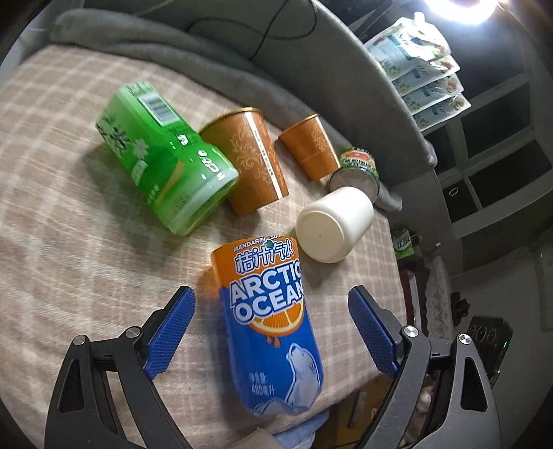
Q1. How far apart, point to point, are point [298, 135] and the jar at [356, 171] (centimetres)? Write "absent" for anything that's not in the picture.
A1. 10.4 centimetres

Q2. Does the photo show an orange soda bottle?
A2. Yes

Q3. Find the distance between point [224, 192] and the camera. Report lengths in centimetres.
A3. 13.3 centimetres

